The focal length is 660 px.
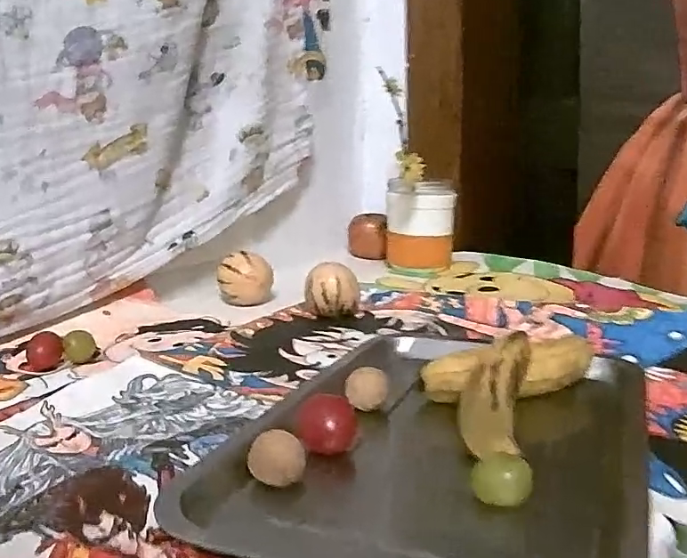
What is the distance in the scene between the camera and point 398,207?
777 mm

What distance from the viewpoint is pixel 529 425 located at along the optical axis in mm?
368

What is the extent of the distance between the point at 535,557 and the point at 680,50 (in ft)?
2.808

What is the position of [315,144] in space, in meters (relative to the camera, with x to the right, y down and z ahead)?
(-0.034, -0.171, 0.831)

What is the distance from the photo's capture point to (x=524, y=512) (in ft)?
0.913

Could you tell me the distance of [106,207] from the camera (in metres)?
0.553

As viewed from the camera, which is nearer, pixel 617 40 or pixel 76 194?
pixel 76 194

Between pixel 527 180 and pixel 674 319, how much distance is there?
55.4cm

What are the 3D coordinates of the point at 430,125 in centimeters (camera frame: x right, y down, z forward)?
(11.2, -20.2, 85.3)

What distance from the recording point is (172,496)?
27.0cm

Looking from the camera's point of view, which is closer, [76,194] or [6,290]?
[6,290]

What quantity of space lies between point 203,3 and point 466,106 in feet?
1.234

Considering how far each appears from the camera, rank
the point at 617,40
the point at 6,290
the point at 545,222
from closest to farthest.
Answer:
1. the point at 6,290
2. the point at 617,40
3. the point at 545,222

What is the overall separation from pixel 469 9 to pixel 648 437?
0.654m

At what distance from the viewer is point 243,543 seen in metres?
0.239

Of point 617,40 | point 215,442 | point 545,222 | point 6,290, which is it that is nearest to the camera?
point 215,442

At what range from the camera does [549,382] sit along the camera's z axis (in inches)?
15.75

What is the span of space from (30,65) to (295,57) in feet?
1.097

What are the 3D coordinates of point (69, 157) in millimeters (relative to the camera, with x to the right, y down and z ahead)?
(-222, -109, 515)

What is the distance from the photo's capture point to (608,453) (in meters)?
0.330

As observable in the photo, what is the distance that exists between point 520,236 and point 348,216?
306mm

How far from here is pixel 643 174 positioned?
2.983 ft
